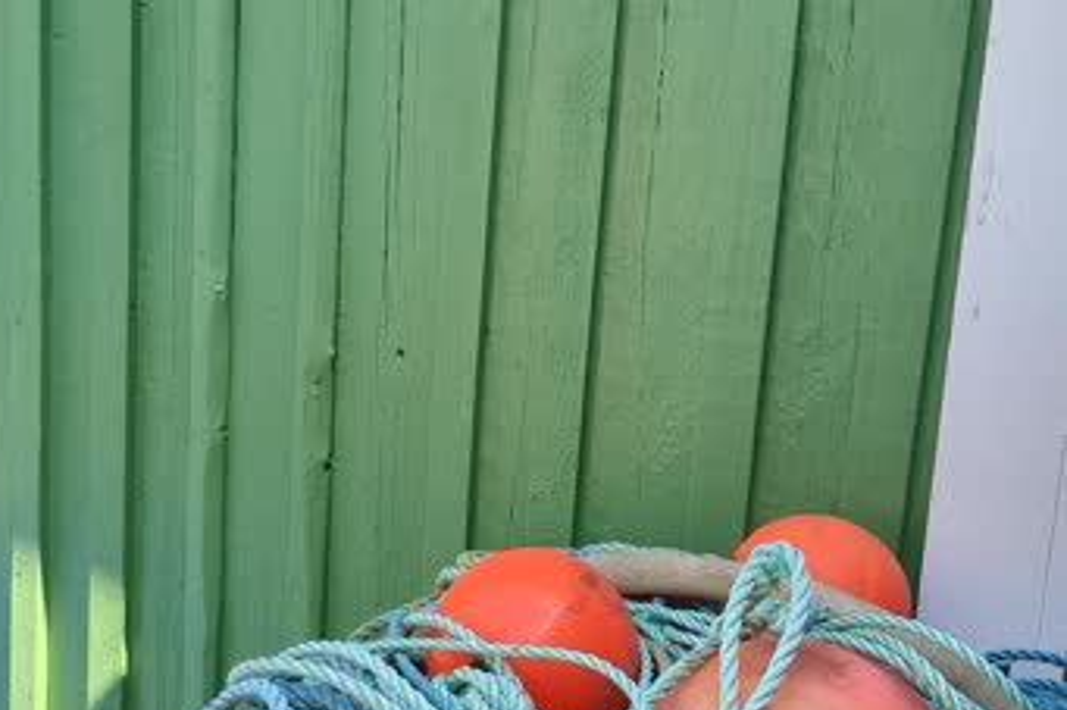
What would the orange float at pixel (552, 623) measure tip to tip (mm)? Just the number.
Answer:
200
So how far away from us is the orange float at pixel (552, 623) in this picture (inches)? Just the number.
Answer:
72.3
